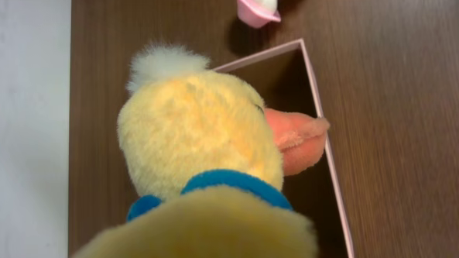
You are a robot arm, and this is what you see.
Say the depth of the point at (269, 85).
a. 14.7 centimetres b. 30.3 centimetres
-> b
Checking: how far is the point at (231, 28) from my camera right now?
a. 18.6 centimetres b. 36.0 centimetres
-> b
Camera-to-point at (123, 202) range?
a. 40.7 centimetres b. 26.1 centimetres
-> a
